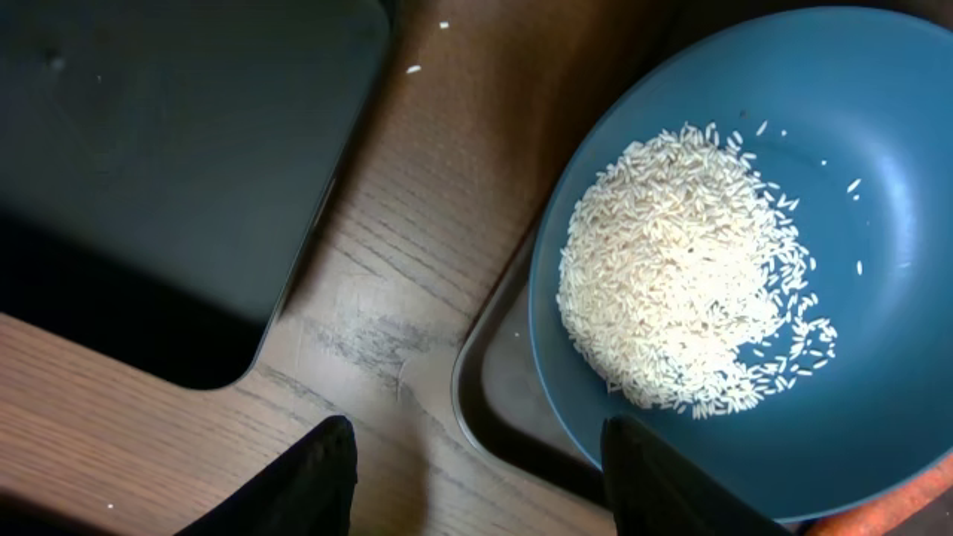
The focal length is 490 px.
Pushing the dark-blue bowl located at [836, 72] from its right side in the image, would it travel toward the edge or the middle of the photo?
the middle
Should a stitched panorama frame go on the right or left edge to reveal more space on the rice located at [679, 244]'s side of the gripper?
right
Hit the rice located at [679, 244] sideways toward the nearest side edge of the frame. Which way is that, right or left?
right
